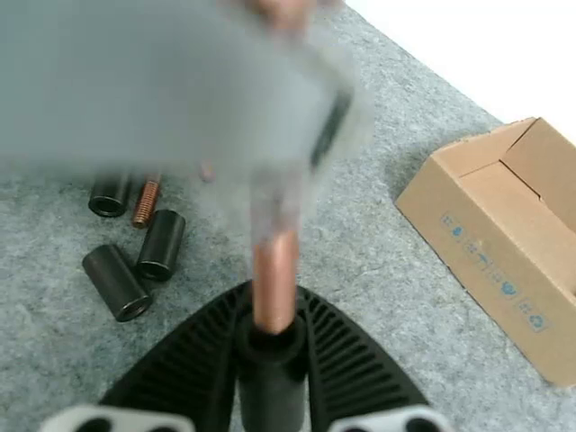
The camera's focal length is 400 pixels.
the spot at pixel 206,340–the sleeve @ 270,361 distance	1.6 centimeters
nearer to lens (the spot at pixel 163,185 / the sleeve @ 270,361)	The sleeve @ 270,361
the spot at pixel 163,185 ↔ the spot at pixel 337,117 distance	19.7 centimeters
the spot at pixel 337,117 depth from viewpoint	6.5 centimeters
depth offset the spot at pixel 221,258 relative to the spot at pixel 206,340	12.6 centimeters
